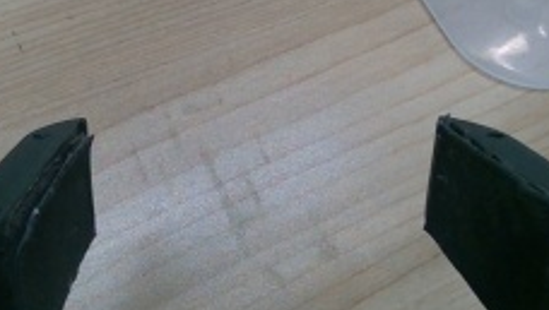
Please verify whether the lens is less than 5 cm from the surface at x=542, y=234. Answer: no
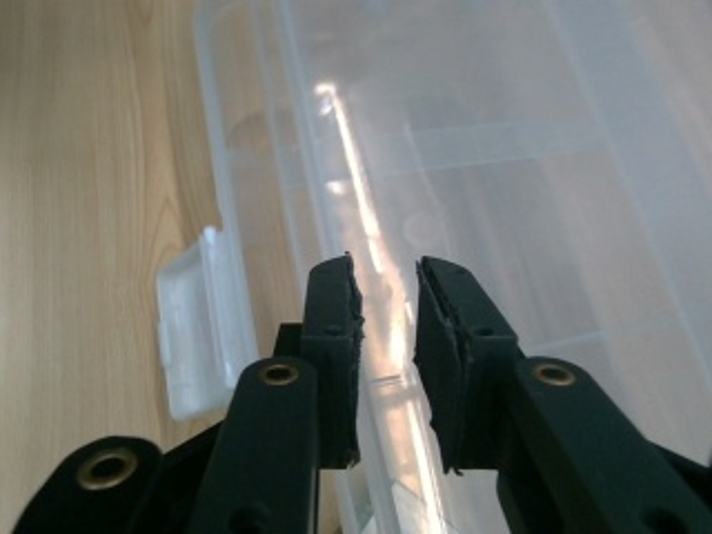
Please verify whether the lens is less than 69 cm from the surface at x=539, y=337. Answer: yes
